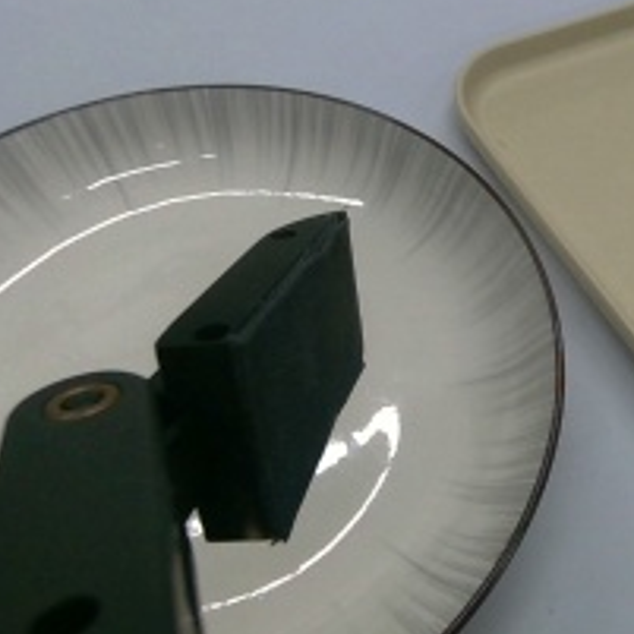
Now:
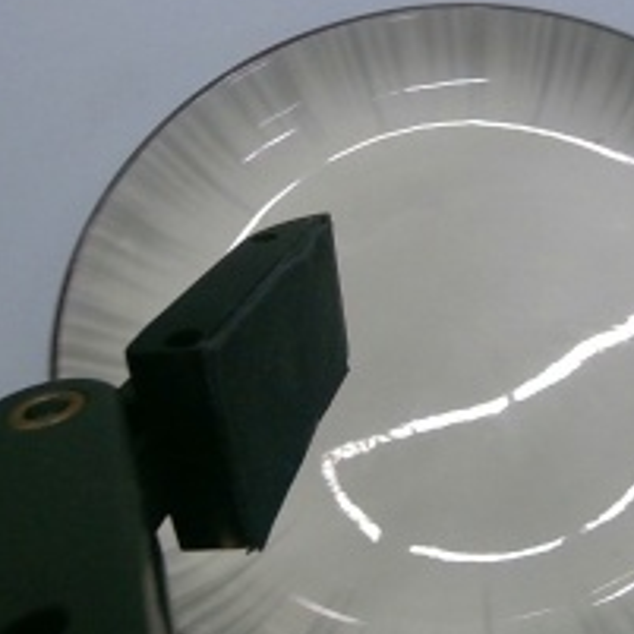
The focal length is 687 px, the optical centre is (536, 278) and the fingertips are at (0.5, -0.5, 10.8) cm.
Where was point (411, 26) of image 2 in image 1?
[150, 107]
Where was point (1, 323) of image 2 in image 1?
out of view
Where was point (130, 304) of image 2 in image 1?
out of view
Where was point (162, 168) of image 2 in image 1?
out of view
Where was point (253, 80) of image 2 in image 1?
out of view
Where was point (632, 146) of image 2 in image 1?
[379, 207]
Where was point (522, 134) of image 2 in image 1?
[273, 202]
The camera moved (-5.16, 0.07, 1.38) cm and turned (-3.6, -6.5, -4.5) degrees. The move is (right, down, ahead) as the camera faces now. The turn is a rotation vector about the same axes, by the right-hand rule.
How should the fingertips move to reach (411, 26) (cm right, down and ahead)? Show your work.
Match in image 1: (150, 107)
Lens distortion: small
Without the rotation = (150, 107) rotated by (3.6, 6.5, 4.5) degrees = (256, 45)
Disparity in x = 256 - 411 = -155 px
Pixels from centre = 256 - 536 = -280 px
Depth = (focal length · move right - pixels from centre · move ahead) / disparity = (687 · (-5.16) - (-280) · 1.38) / (-155) = (-3544.92 - (-386.4)) / (-155) = -3158.52 / (-155) = 20.4 cm
Right of the camera = (x - centre x) · depth / focal length = (411 - 536) · 20.4 / 687 = -3.7 cm
Down from the camera = (y - centre y) · depth / focal length = (26 - 278) · 20.4 / 687 = -7.5 cm
Offset = (right, down, depth) - fingertips = (-3.7, -7.5, 20.4) - (0.5, -0.5, 10.8) = (-4.2, -7.0, 9.6) cm
Between the fingers? no
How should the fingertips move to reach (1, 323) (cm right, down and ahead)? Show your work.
Match in image 1: out of view, so can't triangulate
Estimated depth ≈ 17.6 cm
Right of the camera ≈ -13.9 cm
Down from the camera ≈ 1.2 cm
Offset = (right, down, depth) - fingertips = (-13.9, 1.2, 17.6) - (0.5, -0.5, 10.8) = (-14.4, 1.7, 6.8) cm
Between the fingers? no
